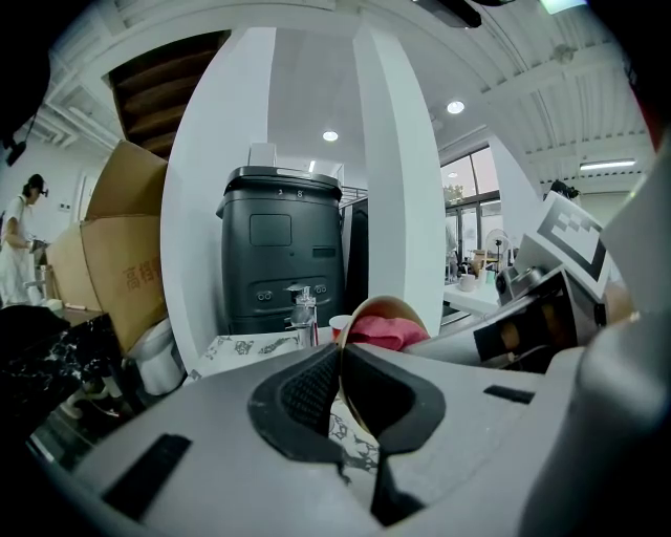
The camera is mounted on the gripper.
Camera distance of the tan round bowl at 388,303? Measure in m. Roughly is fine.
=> Looks like 0.15 metres.
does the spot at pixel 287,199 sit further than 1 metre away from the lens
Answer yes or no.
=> No.
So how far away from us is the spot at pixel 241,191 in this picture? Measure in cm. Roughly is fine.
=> The camera is 52 centimetres from the spot at pixel 241,191.
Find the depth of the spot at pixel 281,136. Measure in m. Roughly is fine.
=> The camera is 3.58 metres from the spot at pixel 281,136.
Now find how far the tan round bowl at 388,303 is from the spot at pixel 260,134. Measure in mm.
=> Roughly 2748 millimetres.
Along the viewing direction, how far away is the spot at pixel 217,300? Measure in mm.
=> It's about 750 millimetres away.
